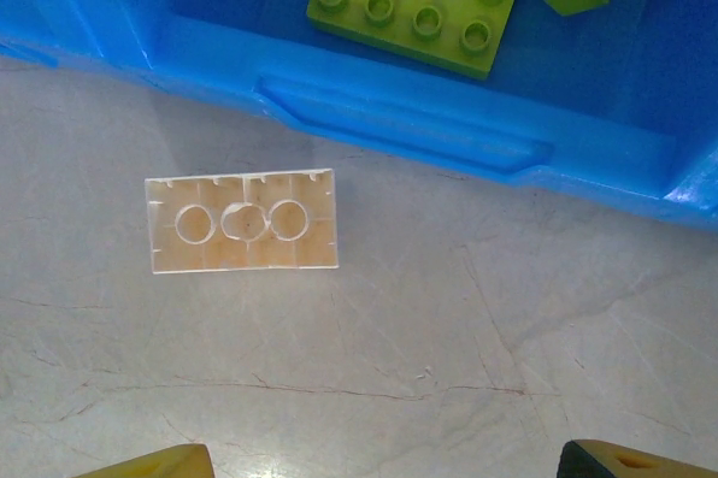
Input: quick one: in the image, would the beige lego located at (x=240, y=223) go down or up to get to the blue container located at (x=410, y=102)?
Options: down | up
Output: up
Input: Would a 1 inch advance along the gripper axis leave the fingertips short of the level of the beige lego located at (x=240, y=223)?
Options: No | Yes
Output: Yes
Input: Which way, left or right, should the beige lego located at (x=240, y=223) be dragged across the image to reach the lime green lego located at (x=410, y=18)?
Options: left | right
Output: right
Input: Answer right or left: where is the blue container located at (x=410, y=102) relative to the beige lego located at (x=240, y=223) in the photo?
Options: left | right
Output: right
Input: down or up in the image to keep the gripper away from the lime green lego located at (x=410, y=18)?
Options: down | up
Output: down
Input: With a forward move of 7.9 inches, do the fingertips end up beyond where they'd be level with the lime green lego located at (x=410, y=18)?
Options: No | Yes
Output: Yes
